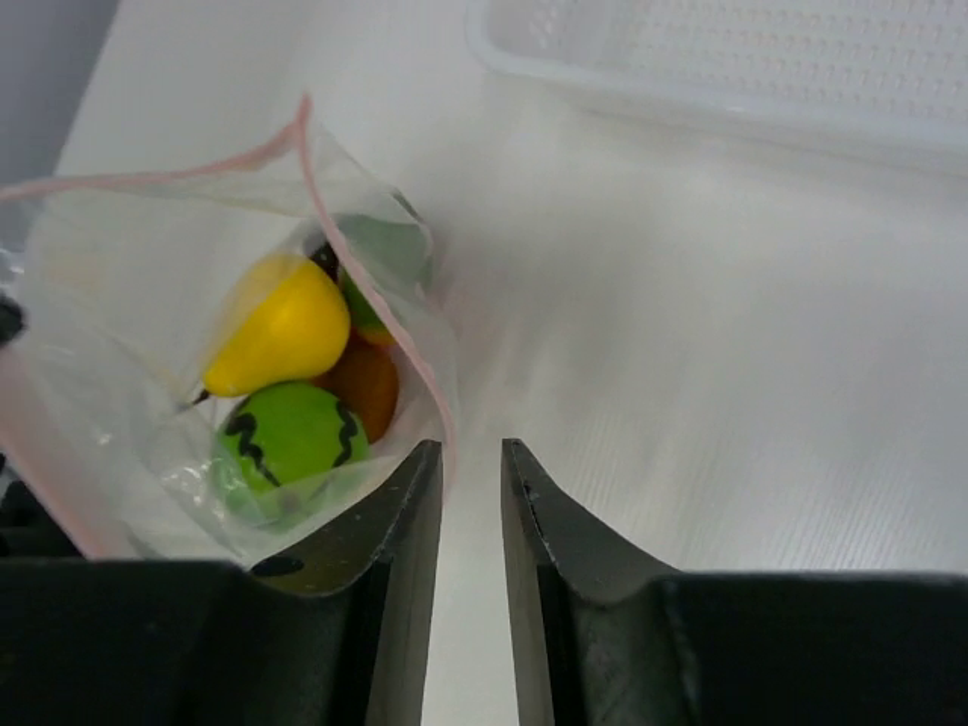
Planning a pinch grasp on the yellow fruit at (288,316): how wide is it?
6.3cm

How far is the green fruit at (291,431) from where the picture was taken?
30.5cm

